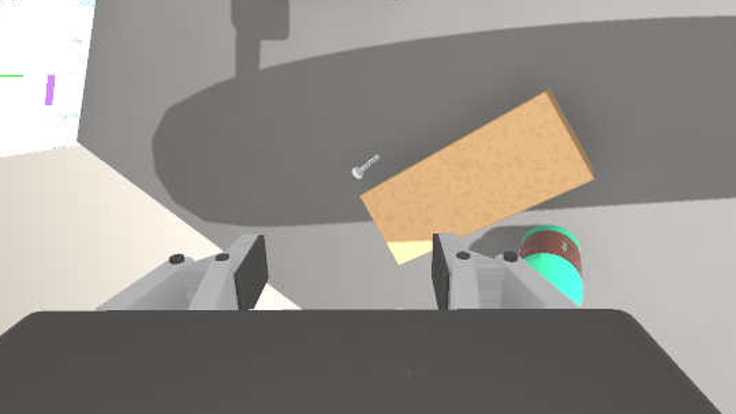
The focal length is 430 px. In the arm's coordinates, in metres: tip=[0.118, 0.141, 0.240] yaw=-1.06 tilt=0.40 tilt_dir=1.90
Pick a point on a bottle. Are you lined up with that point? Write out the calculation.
Bottle: pixel (555, 258)
Spot straight below the gripper: (459, 163)
Gap right in the image ≈ 0.074 m
Gap up in the image ≈ -0.062 m
Image right, in the arm's axes = (cos(yaw), sin(yaw)) = (cos(-1.06), sin(-1.06)) = (0.489, -0.872)
Image up, in the arm's axes = (-sin(yaw), cos(yaw)) = (0.872, 0.489)
Move = gap right × image right + gap up × image up = 0.074 × (0.489, -0.872) + (-0.062) × (0.872, 0.489) = (-0.018, -0.095) m
Target = tip + move = (0.118, 0.141) + (-0.018, -0.095) = (0.100, 0.046) m
Length of the move = √((-0.018)² + (-0.095)²) = 0.097 m
Lined up (within 0.02 m)? 0.097 ≥ 0.02, so no
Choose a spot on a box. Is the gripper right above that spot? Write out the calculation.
Box: pixel (481, 178)
Spot straight below the gripper: (459, 163)
Gap right in the image ≈ 0.017 m
Gap up in the image ≈ -0.010 m
Image right, in the arm's axes = (cos(yaw), sin(yaw)) = (cos(-1.06), sin(-1.06)) = (0.489, -0.872)
Image up, in the arm's axes = (-sin(yaw), cos(yaw)) = (0.872, 0.489)
Move = gap right × image right + gap up × image up = 0.017 × (0.489, -0.872) + (-0.010) × (0.872, 0.489) = (0.000, -0.020) m
Target = tip + move = (0.118, 0.141) + (0.000, -0.020) = (0.118, 0.121) m
Length of the move = √(0.000² + (-0.020)²) = 0.02000 m
Lined up (within 0.02 m)? 0.02000 ≥ 0.02, so no
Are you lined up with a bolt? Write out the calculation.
Bolt: pixel (362, 168)
Spot straight below the gripper: (459, 163)
Gap right in the image ≈ -0.109 m
Gap up in the image ≈ -0.024 m
Image right, in the arm's axes = (cos(yaw), sin(yaw)) = (cos(-1.06), sin(-1.06)) = (0.489, -0.872)
Image up, in the arm's axes = (-sin(yaw), cos(yaw)) = (0.872, 0.489)
Move = gap right × image right + gap up × image up = -0.109 × (0.489, -0.872) + (-0.024) × (0.872, 0.489) = (-0.074, 0.083) m
Target = tip + move = (0.118, 0.141) + (-0.074, 0.083) = (0.044, 0.224) m
Length of the move = √((-0.074)² + 0.083²) = 0.111 m
Lined up (within 0.02 m)? 0.111 ≥ 0.02, so no
